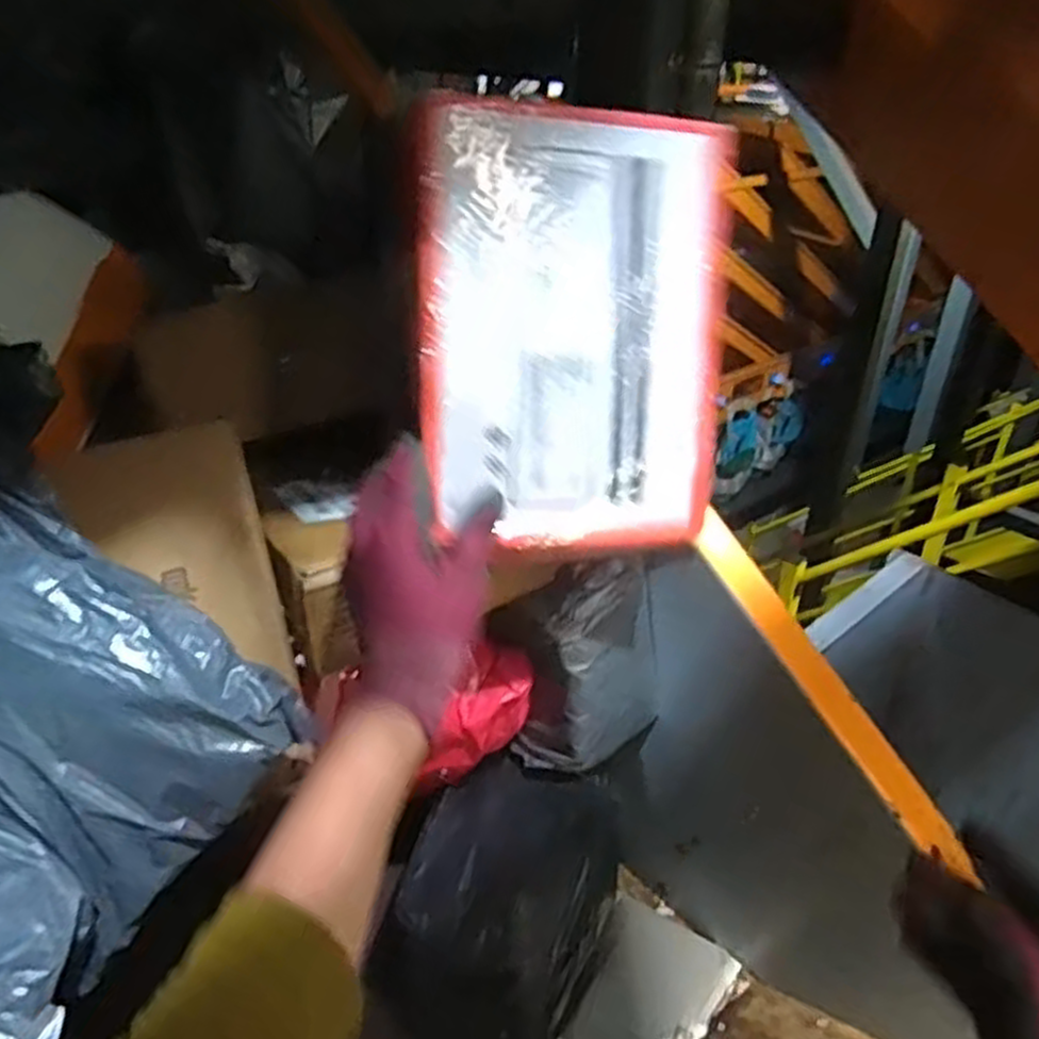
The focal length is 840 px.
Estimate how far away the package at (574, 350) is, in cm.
48.0
